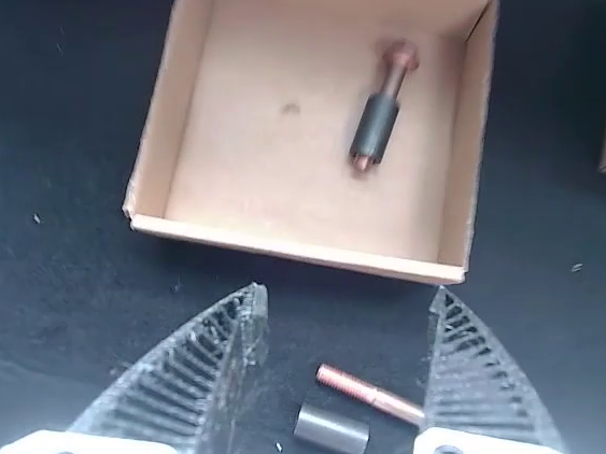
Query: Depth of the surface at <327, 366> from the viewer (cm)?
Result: It's about 25.8 centimeters away.
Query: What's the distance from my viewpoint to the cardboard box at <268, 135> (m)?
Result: Looks like 0.282 meters.
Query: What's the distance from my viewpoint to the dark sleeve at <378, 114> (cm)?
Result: 27.1 centimeters or so.
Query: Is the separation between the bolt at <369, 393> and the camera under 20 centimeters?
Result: No.
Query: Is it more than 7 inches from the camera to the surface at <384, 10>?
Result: Yes.
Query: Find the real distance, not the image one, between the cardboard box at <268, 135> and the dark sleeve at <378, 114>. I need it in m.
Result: approx 0.063 meters
